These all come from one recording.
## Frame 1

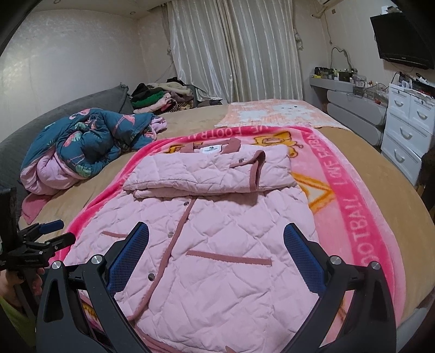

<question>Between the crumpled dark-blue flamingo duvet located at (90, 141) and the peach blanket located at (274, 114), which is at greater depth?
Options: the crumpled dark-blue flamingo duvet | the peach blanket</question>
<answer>the peach blanket</answer>
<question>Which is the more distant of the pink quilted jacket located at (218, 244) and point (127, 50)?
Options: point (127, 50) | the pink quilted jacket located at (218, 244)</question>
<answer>point (127, 50)</answer>
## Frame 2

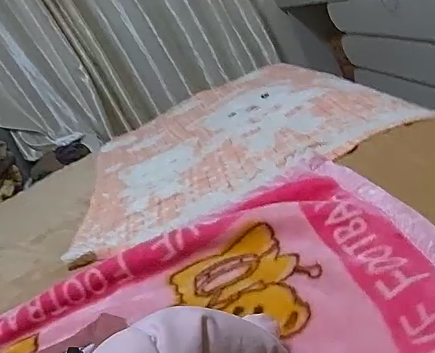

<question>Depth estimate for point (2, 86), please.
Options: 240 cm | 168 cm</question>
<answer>240 cm</answer>
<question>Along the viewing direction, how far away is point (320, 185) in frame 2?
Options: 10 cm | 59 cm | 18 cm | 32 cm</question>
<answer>59 cm</answer>
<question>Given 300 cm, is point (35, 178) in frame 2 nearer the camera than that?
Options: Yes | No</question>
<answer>Yes</answer>
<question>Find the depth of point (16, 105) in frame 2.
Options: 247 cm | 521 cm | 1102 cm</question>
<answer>247 cm</answer>
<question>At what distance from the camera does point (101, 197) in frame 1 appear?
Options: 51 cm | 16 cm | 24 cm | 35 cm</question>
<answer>51 cm</answer>
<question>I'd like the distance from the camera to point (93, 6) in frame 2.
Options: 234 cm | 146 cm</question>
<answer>234 cm</answer>
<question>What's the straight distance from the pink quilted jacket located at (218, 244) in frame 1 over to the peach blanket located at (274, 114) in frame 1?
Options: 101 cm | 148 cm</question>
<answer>101 cm</answer>
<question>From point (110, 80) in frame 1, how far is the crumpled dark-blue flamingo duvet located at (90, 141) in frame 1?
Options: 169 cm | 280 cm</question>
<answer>169 cm</answer>
